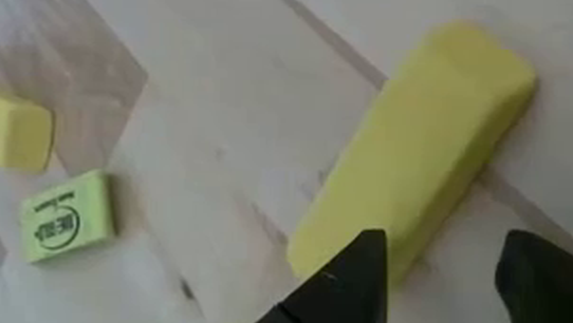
Between the yellow block seen at x=414, y=147 and point x=40, y=170, the one that lies farther from the camera is point x=40, y=170.
Between point x=482, y=244 and point x=279, y=118, the one that lies farther from the camera is point x=279, y=118.
Between point x=57, y=162 and point x=536, y=261, the one that lies farther from the camera is point x=57, y=162.
The distance between the camera and point x=520, y=2 comes out to ten centimetres.
The picture puts point x=444, y=107 at a depth of ten centimetres.
The 3D distance between point x=520, y=2 and the yellow block seen at x=414, y=147 comes to three centimetres.
The straight-line distance between point x=40, y=170 and point x=536, y=261 is seventeen centimetres.
